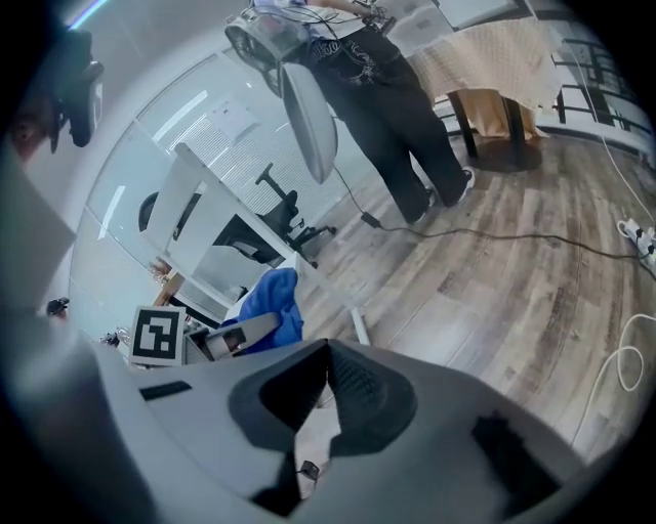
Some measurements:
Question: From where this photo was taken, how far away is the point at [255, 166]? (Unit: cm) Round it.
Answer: About 131 centimetres.

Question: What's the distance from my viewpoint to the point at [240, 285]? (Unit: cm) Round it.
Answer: Close to 166 centimetres.

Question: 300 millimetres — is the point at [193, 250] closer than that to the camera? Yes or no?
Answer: no

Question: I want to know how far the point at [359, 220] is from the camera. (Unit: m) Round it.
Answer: Somewhere near 1.20 metres.

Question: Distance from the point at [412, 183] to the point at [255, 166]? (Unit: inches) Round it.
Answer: It comes to 57 inches.

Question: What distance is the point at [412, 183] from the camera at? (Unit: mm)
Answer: It's roughly 658 millimetres from the lens.

